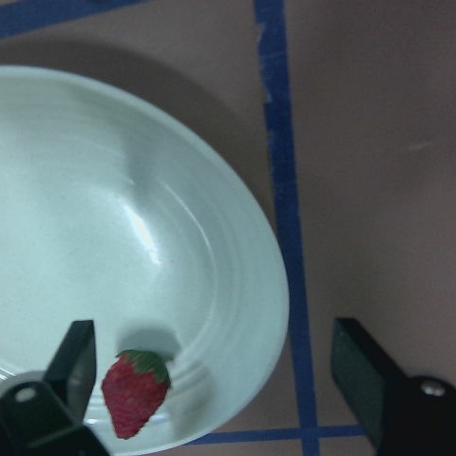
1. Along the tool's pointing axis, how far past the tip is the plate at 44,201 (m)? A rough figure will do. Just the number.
0.03
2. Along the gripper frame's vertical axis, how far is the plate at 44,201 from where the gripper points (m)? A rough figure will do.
up by 0.04
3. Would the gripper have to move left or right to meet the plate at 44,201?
left
